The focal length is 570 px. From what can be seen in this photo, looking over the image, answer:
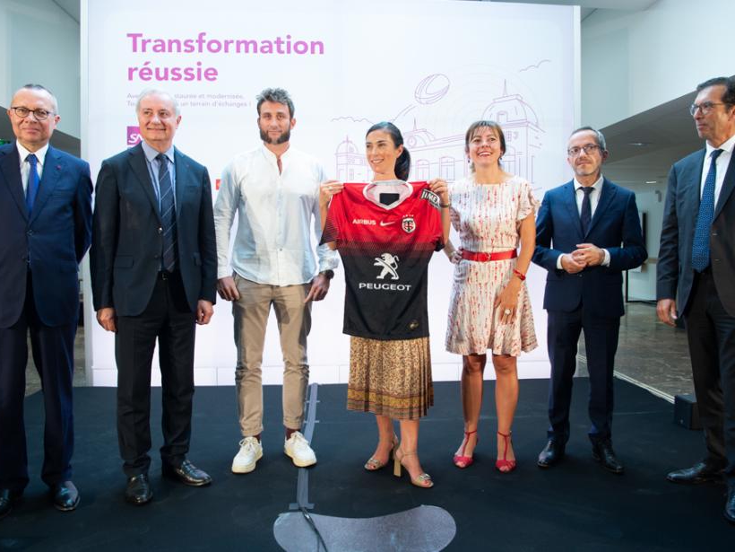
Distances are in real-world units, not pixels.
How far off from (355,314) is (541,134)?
9.82 feet

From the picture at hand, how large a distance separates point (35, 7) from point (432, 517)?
663 centimetres

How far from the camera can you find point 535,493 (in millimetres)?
2599

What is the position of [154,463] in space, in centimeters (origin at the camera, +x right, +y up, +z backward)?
(-111, -98, -297)

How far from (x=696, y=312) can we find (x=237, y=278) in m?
2.24

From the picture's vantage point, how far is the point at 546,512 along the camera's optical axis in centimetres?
241

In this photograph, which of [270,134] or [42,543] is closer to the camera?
[42,543]

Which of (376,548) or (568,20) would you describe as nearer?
(376,548)

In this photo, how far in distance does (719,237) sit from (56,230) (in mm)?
2869

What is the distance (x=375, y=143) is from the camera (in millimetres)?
2582

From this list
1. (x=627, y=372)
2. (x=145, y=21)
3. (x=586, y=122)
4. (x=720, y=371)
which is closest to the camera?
(x=720, y=371)

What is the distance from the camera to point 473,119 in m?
4.74

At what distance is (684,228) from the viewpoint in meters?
2.64

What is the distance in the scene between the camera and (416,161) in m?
4.71

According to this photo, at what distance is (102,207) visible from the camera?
2470 millimetres

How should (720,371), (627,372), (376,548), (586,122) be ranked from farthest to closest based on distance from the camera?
(586,122)
(627,372)
(720,371)
(376,548)

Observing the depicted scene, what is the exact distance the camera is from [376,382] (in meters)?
2.67

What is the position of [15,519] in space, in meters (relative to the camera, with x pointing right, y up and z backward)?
(-1.45, -1.00, -2.36)

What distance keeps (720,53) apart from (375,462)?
16.2 feet

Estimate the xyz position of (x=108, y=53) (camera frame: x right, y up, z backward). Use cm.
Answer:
(-203, 174, -447)

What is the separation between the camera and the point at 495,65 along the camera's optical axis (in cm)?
475

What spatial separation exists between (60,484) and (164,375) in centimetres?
62
